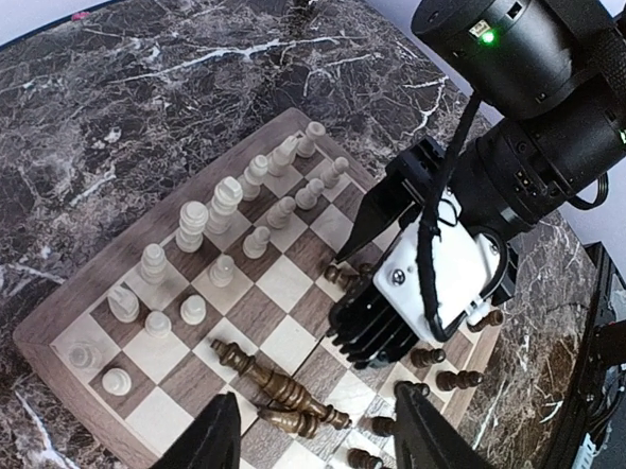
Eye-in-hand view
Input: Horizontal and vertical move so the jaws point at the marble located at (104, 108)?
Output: 18.0 cm to the left, 6.1 cm up.
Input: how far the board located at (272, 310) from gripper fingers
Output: 14.4 cm.
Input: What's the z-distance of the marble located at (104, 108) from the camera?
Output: 27.1 cm.
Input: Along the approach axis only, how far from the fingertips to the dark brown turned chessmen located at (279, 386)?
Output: 7.9 cm.
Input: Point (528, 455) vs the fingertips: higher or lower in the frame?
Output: Lower.
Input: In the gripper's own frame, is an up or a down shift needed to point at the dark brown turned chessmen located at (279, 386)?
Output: Down.
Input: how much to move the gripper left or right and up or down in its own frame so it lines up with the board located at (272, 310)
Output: 2.8 cm to the left, 6.5 cm down.
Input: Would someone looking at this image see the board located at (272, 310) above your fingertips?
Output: Yes.
